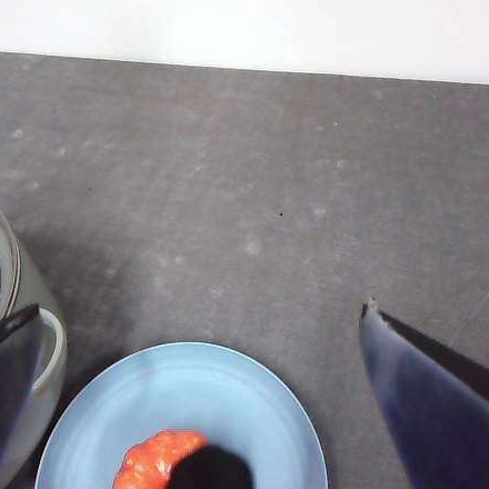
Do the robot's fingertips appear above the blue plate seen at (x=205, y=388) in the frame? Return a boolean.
true

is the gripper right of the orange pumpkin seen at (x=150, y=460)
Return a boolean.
true

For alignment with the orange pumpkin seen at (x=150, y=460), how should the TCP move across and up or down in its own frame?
left: 1.3 in / down: 7.3 in

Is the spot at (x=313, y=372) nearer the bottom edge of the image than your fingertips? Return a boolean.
true

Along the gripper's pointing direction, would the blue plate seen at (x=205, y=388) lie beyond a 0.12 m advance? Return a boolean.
true

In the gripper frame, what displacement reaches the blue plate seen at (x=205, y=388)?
right: 0.1 in / down: 7.9 in / forward: 8.4 in

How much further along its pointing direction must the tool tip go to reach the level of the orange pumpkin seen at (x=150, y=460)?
approximately 5.0 in

